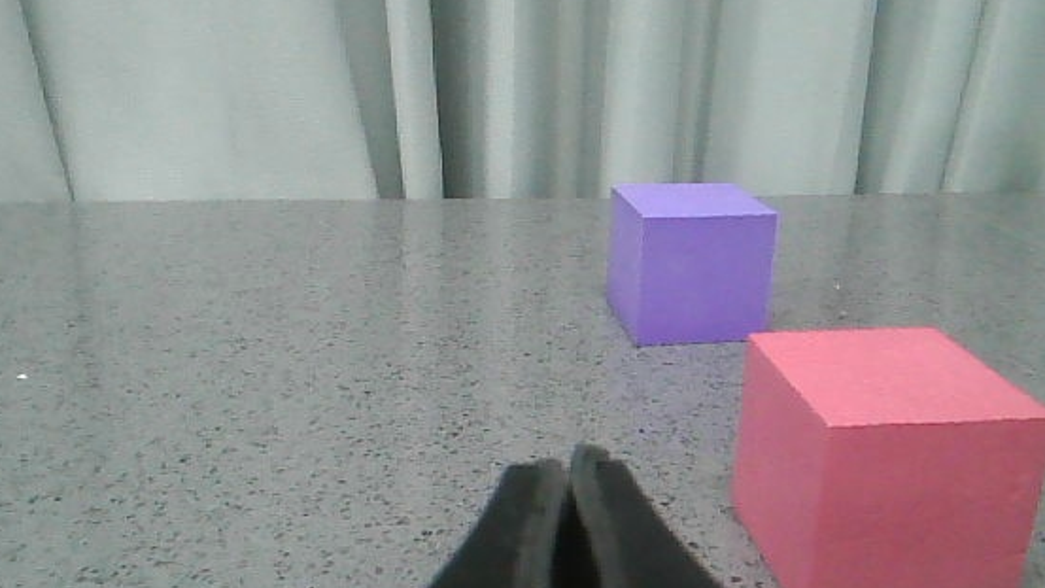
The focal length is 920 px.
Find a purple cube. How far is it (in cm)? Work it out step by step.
Position in the image: (694, 244)
Endpoints: (609, 264), (771, 264)
Span in pixels = 771 − 609 = 162 px
Actual span ≈ 7.7 cm
Distance from the camera = focal length × actual span / span in pixels = 920 × 7.7 / 162 = 43.7 cm
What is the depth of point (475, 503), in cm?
29.2
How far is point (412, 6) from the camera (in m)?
0.604
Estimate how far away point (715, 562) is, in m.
0.266
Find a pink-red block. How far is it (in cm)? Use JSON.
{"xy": [890, 464], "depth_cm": 22.7}
